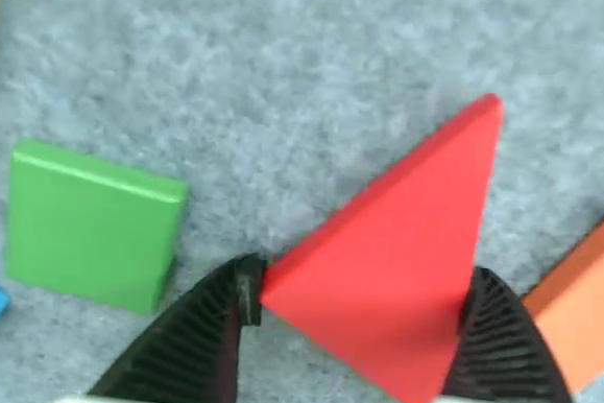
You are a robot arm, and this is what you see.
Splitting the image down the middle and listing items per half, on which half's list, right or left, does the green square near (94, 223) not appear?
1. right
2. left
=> 1
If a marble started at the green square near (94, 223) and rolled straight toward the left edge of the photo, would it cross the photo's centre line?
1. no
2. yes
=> 1
